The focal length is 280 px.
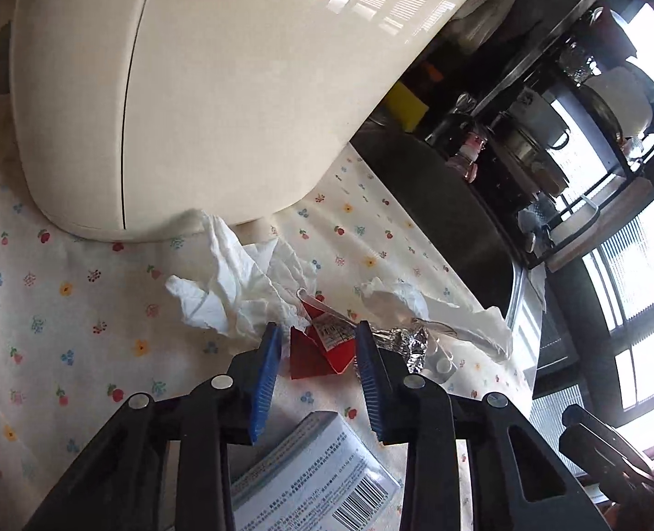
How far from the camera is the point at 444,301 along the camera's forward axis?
22.4cm

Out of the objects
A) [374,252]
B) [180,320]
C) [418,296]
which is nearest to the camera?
[180,320]

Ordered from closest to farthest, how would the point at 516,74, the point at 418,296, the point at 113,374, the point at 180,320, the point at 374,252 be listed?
1. the point at 113,374
2. the point at 180,320
3. the point at 418,296
4. the point at 374,252
5. the point at 516,74

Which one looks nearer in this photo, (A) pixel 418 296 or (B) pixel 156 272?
(B) pixel 156 272

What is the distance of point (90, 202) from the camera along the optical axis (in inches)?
3.09

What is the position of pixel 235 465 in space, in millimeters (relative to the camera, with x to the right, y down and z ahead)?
(-39, 89, 97)

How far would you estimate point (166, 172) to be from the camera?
8.6 cm

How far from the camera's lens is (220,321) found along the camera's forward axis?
11.0 centimetres

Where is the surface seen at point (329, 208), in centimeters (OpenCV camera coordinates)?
(0.2, -4.2, 20.7)

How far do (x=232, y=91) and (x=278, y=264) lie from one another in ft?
0.300

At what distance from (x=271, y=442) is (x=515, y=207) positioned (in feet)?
1.888

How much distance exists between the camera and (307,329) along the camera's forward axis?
0.424ft

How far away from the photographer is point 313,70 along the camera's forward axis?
7.9cm

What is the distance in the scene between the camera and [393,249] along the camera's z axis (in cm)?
22.0

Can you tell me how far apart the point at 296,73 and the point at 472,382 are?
0.790 ft

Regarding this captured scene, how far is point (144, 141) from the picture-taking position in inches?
2.72

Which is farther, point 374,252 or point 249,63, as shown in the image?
point 374,252

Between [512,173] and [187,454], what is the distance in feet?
1.924

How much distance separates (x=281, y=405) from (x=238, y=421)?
0.065 metres

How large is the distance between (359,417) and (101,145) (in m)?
0.174

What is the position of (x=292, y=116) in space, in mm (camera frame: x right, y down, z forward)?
(-13, -57, 97)

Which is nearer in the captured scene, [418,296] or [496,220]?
[418,296]

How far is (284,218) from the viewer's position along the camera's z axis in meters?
0.183
